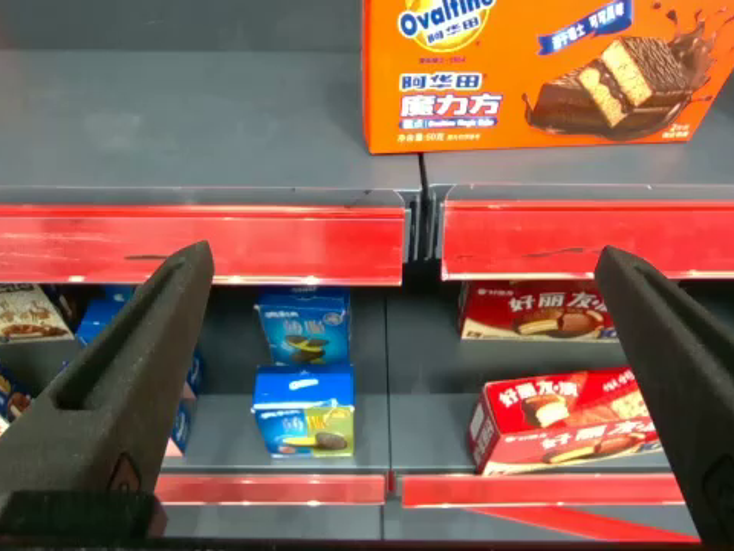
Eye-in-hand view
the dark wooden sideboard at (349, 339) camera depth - can't see any dark wooden sideboard
